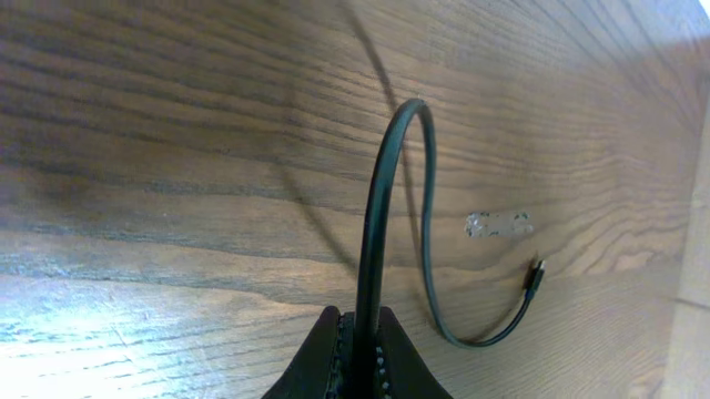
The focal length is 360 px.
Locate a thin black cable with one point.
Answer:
(382, 190)

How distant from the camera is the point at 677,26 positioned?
41.8 cm

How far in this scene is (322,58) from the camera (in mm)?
157

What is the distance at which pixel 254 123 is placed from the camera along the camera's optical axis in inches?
5.63

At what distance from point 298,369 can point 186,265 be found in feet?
0.291

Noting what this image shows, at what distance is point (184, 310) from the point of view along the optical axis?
0.442 ft

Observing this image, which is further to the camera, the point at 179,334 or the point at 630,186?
the point at 630,186

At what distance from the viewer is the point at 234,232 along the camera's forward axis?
0.143 metres

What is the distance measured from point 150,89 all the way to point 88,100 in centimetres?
1.8

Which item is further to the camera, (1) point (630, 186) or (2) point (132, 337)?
(1) point (630, 186)

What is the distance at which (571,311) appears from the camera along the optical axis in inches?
13.17

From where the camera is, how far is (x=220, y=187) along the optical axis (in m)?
0.138

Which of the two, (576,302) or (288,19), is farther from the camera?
(576,302)

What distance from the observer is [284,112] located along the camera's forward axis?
0.150 m

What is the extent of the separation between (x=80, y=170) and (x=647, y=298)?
598 mm

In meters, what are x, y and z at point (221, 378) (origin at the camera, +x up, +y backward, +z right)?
(-0.073, -0.146, -0.056)

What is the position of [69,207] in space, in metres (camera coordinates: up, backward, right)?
(-0.002, -0.112, -0.090)

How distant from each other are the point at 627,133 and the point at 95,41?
0.441 meters
